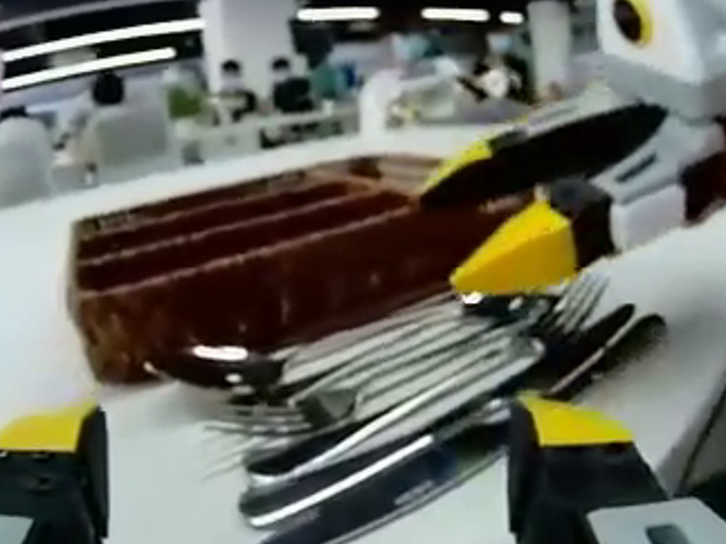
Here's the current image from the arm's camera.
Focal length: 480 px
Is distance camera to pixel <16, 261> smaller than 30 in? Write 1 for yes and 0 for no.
1

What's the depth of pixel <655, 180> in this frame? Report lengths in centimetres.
16.3 cm

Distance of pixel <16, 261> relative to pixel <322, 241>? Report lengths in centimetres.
43.1 cm

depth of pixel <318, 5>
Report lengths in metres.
3.953 m

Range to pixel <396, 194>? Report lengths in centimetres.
37.8 cm

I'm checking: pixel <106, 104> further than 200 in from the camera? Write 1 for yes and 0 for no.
0

